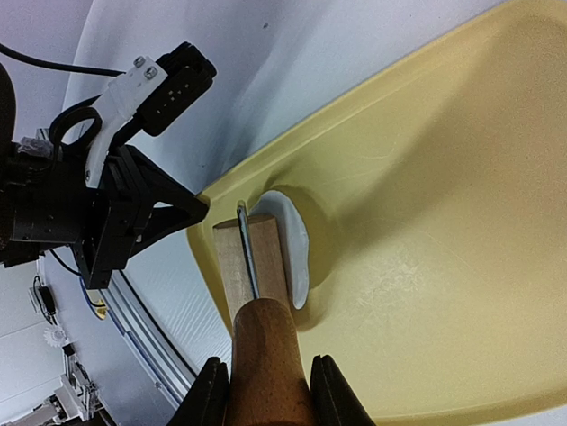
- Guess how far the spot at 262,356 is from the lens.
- 7.9 centimeters.
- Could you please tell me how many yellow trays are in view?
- There is one yellow tray in view.
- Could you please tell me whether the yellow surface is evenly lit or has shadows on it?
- It has noticeable shadows on it.
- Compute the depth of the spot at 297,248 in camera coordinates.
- 18.8 centimeters.
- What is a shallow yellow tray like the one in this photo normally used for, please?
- Holding or carrying items
